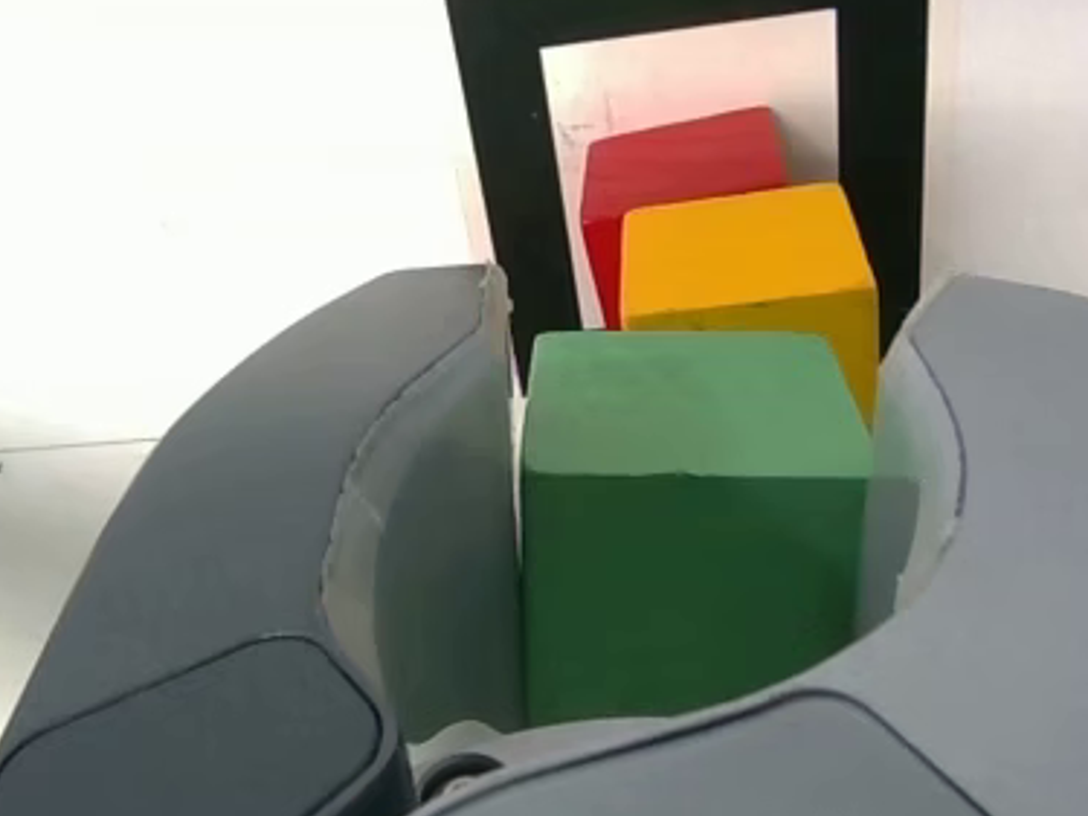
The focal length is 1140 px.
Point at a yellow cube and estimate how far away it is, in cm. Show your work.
Position in the image: (776, 259)
Edges: (622, 302), (874, 302)
Span in the image = 874 - 622 = 252 px
True span ≈ 4.0 cm
Depth = focal length * true span / span in the image = 1140 * 4.0 / 252 = 18.1 cm
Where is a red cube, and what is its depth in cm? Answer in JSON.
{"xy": [729, 152], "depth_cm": 22.8}
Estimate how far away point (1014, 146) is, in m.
0.24
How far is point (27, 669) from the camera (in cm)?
37.0
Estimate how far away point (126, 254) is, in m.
0.28
